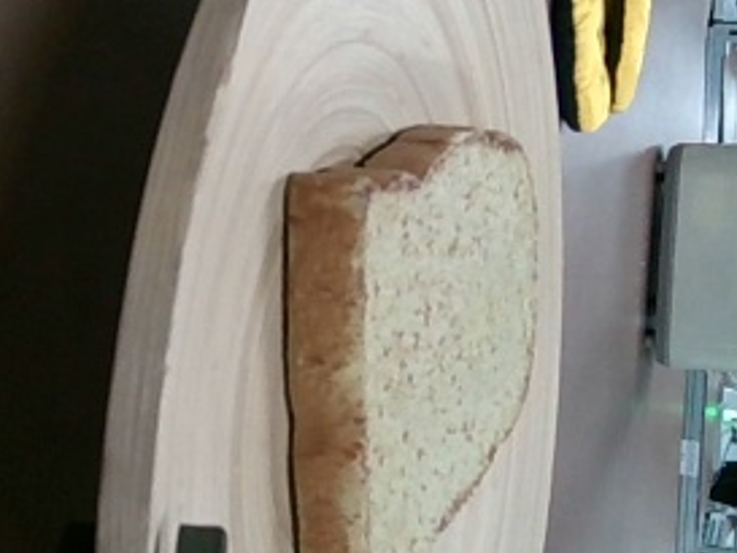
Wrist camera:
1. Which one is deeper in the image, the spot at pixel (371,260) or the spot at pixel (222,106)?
The spot at pixel (371,260).
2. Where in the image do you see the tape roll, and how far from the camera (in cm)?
I can't find the tape roll in this picture.
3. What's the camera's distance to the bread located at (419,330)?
It's about 26.9 cm away.
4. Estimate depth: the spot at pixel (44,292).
Around 18.0 cm.
